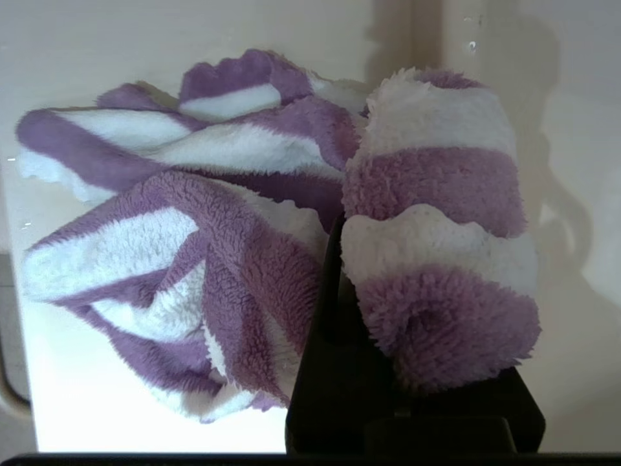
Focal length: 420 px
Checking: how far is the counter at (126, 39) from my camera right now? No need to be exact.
That's 23 centimeters.

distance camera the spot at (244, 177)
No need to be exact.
Roughly 19 centimeters.

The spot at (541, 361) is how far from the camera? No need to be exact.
I'd estimate 26 centimeters.

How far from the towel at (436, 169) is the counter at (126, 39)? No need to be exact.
About 20 centimeters apart.

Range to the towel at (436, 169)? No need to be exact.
Maybe 9 centimeters.

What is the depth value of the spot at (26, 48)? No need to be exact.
The depth is 24 centimeters.

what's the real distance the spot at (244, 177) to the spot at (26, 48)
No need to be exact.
~15 centimeters

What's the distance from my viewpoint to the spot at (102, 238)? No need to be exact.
19 centimeters from the camera.

